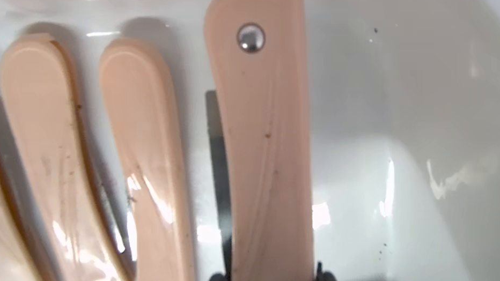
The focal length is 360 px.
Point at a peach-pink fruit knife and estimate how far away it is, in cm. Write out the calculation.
Location: (263, 141)
Opposite edges: (230, 195), (311, 191)
Apparent size = sqrt((311 - 230)^2 + (195 - 191)^2) = 81 px
Actual size: about 1.9 cm
Depth = focal length * actual size / apparent size = 360 * 1.9 / 81 = 8.4 cm
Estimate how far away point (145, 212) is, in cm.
12.9
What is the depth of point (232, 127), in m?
0.081
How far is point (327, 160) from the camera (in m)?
0.139
